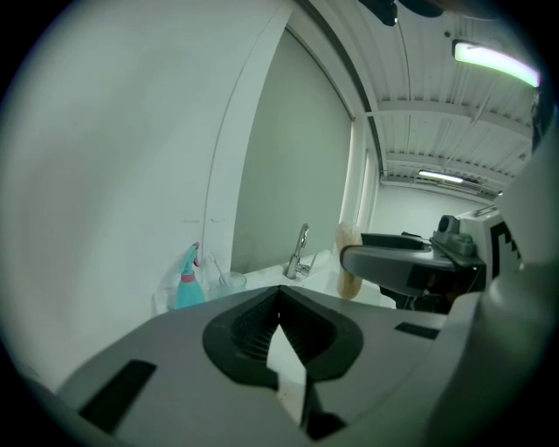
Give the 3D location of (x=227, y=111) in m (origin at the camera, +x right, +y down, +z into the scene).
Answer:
(-0.141, -0.305, 0.279)

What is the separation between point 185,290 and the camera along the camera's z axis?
0.731ft

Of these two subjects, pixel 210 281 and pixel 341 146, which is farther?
pixel 341 146

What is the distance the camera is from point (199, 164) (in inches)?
10.81

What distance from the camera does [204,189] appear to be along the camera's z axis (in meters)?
0.30

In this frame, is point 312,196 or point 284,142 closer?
point 284,142

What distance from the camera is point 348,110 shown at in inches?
48.81

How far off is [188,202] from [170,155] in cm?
11.4

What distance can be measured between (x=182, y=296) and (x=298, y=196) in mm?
793

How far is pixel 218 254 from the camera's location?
1.163ft

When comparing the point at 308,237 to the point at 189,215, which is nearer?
the point at 189,215

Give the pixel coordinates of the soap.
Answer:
(349,287)

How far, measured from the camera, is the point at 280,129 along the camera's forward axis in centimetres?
61.7

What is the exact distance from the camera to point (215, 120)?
10.55 inches

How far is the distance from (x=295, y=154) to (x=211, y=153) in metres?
0.59

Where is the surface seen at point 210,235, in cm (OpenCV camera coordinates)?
(-18.7, 3.1, 32.8)

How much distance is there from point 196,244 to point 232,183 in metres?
0.19

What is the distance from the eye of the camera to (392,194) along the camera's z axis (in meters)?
3.16
